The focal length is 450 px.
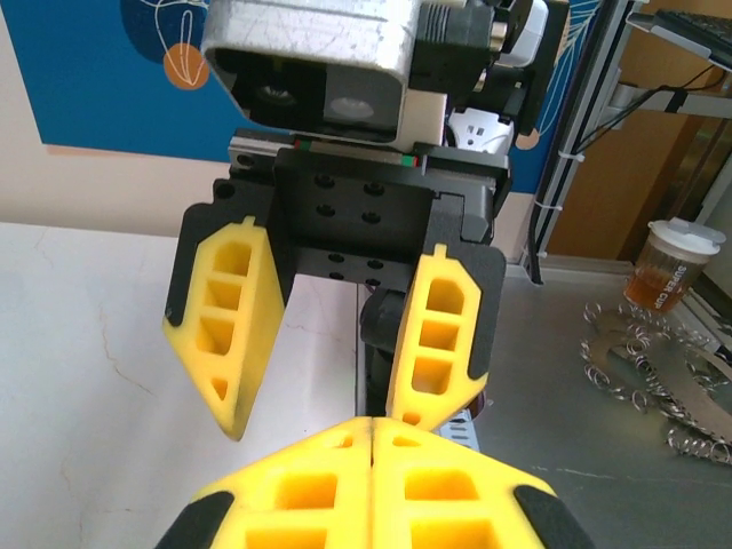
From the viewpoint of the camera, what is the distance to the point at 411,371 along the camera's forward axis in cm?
12.8

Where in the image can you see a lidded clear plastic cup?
(669,261)

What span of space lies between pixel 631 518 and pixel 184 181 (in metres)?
0.72

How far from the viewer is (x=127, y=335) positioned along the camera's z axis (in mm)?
543

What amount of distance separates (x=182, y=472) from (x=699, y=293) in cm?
84.8

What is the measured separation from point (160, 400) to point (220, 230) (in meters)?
0.41

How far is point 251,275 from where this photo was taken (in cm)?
13.5

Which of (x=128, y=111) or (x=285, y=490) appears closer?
(x=285, y=490)

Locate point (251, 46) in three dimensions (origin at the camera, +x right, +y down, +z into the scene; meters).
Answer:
(-0.023, -0.045, 0.088)

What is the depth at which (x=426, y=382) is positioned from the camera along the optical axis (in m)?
0.14

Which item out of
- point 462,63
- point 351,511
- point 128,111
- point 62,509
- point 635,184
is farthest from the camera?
point 635,184

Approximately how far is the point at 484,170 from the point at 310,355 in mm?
439

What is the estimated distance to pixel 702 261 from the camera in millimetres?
640

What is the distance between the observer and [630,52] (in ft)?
1.96

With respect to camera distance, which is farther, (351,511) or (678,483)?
(678,483)

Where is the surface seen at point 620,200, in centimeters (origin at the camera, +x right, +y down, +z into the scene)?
(54.4, -15.7, 95.7)

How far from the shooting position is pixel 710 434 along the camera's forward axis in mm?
501

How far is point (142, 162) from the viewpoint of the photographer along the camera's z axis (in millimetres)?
692
